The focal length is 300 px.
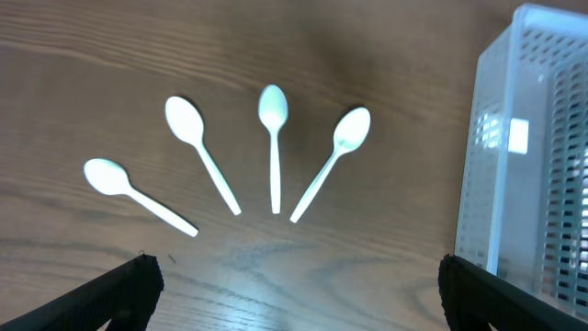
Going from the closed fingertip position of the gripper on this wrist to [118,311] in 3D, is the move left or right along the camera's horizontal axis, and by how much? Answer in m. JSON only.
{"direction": "left", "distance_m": 0.045}

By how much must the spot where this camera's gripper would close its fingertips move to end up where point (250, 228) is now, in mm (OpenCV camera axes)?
(-56, 43, 272)

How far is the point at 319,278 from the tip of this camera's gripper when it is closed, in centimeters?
28.6

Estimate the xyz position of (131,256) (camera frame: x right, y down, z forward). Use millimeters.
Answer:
(-200, 109, 359)

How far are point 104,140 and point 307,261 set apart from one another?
11.81 inches

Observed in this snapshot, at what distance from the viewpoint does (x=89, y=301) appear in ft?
0.21

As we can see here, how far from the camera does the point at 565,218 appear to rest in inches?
13.75

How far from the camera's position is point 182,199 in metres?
0.37

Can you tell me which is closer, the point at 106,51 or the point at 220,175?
the point at 220,175

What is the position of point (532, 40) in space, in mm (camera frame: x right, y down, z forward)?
(290, -154, 364)

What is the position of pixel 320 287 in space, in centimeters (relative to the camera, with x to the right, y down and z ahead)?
(2.8, 14.6, 35.9)

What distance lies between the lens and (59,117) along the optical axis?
15.06 inches

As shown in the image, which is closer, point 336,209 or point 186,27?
point 336,209

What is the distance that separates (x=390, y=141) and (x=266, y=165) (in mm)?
163

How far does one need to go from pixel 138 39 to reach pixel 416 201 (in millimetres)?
429

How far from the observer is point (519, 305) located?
2.43 inches

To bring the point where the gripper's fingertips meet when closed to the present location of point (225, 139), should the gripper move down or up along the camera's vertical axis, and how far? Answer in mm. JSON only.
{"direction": "up", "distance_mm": 68}

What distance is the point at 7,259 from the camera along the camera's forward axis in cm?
35.4

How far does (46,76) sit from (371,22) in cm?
44.5

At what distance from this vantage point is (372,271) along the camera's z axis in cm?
36.4

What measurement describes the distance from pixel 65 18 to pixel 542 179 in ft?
2.21

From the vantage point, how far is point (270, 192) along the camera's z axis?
1.230 ft

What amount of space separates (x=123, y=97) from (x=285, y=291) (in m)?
0.32

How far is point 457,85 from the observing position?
40.5 cm

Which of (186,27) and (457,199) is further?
(186,27)
